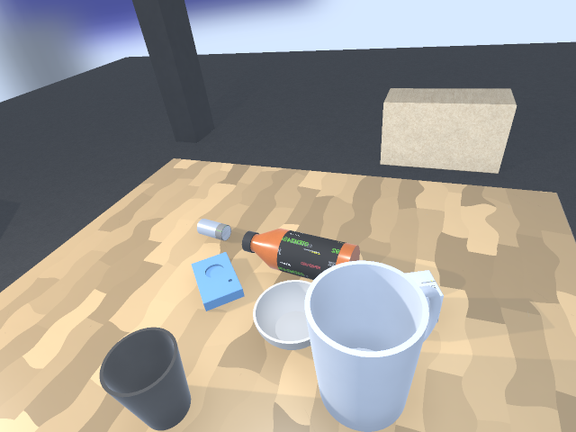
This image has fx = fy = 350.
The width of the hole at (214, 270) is 2.6 cm.
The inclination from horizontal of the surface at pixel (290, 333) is 0 deg.
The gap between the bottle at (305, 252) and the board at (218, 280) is 2.4 cm.
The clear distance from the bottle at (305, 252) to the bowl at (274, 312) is 2.1 cm.
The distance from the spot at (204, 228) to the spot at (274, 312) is 20.4 cm.
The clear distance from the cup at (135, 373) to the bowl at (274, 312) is 8.2 cm.
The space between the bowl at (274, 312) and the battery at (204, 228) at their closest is 15.9 cm.
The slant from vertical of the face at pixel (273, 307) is 35 deg.
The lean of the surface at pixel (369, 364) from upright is 2 deg.
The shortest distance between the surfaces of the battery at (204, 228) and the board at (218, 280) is 3.8 cm.
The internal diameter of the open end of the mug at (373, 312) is 8.7 cm.
